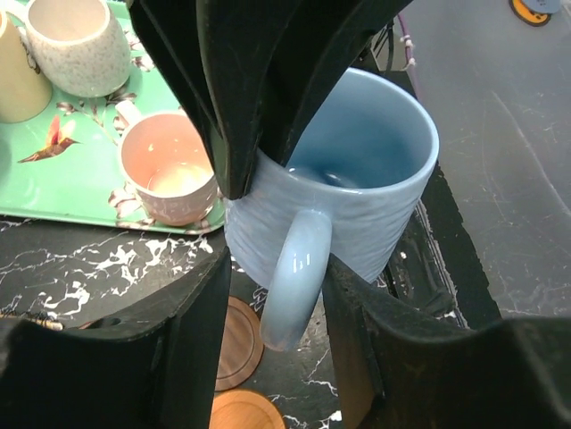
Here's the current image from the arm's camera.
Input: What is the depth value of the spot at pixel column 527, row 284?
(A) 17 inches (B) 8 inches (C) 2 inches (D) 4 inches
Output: (A)
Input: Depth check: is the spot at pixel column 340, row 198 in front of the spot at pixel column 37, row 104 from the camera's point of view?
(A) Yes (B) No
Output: (A)
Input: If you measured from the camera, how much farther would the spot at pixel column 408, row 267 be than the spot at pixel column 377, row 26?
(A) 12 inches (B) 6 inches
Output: (A)
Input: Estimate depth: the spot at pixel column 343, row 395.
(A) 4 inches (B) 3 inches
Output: (A)
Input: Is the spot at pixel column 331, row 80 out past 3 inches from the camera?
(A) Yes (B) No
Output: (A)
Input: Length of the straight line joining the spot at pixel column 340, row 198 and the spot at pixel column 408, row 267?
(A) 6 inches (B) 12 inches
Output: (B)
